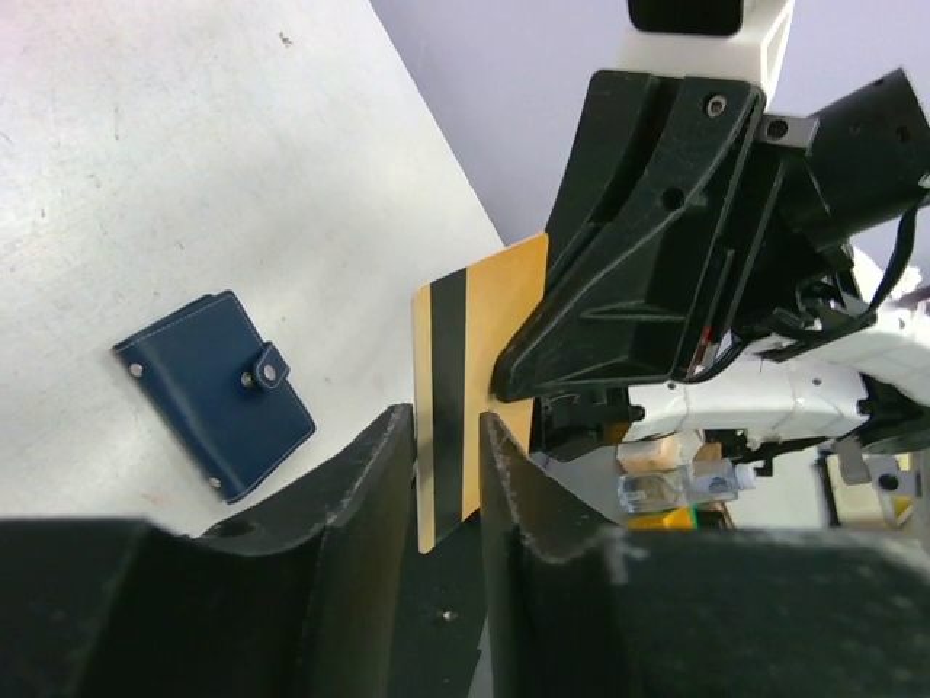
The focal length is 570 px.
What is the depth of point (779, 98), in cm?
57.0
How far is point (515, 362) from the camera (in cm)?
15.9
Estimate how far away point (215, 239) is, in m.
0.364
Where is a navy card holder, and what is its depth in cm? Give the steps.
Position in the image: (214, 381)
Endpoints: (169, 316), (278, 464)
Size in pixels = sqrt((278 - 169)^2 + (464 - 316)^2) = 184 px
Physical size: about 10.3 cm
Depth = focal length * physical size / size in pixels = 570 * 10.3 / 184 = 31.9 cm
